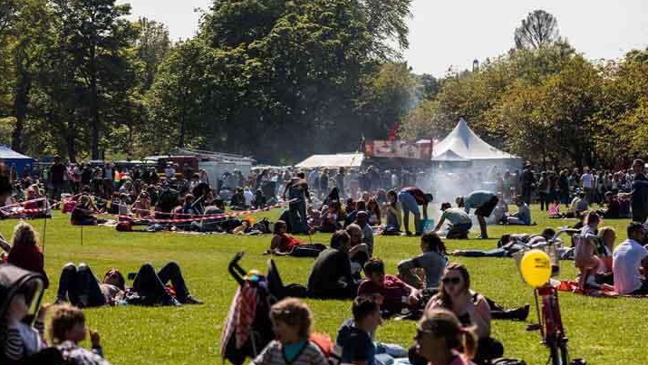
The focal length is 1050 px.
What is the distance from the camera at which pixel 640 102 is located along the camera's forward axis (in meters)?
55.0

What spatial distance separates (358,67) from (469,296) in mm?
66951

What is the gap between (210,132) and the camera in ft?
238

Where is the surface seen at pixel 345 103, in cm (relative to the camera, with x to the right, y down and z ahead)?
(157, -571, 7601)

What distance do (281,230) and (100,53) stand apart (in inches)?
1840

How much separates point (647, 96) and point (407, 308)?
4663 cm

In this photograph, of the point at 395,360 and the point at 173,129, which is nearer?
the point at 395,360

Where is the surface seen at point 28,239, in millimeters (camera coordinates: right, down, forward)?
(-3385, 654, 12013)

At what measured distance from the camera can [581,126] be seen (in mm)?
60296

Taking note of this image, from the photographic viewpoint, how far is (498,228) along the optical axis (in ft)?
97.8

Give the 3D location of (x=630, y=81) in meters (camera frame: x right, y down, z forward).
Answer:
(17.38, -5.76, 59.59)

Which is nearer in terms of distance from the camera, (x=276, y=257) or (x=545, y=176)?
(x=276, y=257)

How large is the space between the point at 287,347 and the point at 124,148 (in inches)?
2883

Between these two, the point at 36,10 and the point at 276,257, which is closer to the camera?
the point at 276,257

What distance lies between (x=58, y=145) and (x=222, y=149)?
1144 cm

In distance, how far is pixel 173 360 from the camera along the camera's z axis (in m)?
10.6

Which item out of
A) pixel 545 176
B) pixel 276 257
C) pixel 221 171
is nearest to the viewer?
pixel 276 257

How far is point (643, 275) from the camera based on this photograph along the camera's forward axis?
15.6 m

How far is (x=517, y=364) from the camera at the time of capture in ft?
32.3

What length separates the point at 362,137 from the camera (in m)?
79.3

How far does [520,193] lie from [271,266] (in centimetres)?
3818

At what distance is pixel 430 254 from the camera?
1349 centimetres

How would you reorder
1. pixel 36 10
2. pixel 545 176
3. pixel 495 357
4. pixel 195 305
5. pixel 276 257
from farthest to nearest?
pixel 36 10
pixel 545 176
pixel 276 257
pixel 195 305
pixel 495 357
